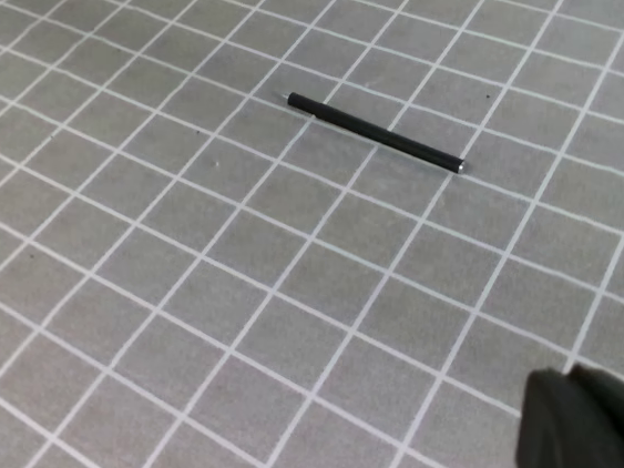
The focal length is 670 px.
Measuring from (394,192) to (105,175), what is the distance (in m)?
0.181

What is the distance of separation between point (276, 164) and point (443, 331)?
0.490ft

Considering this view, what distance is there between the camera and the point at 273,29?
0.497 metres

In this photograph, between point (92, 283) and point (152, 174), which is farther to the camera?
point (152, 174)

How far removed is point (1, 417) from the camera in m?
0.338

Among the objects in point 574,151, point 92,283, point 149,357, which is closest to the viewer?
point 149,357

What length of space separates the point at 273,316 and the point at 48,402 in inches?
4.80

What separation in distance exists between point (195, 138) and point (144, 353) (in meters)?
0.153

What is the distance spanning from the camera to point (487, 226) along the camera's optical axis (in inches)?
14.95

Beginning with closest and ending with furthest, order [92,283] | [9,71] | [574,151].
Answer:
[92,283]
[574,151]
[9,71]

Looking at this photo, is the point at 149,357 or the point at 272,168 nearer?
the point at 149,357

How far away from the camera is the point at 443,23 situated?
1.597 feet

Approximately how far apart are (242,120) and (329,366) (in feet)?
0.610

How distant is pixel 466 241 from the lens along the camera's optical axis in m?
0.375

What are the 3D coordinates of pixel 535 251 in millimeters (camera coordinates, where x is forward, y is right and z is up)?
(368, 120, -9)

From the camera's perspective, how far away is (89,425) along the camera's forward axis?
332 millimetres

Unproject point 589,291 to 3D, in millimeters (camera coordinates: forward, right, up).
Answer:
(351, 142, -29)

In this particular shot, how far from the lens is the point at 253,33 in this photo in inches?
19.48

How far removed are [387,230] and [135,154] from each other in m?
0.172

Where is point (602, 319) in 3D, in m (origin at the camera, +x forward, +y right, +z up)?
(0.341, 0.144, -0.043)

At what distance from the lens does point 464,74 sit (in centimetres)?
45.5

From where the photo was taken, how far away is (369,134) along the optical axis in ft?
1.393

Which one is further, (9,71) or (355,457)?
(9,71)
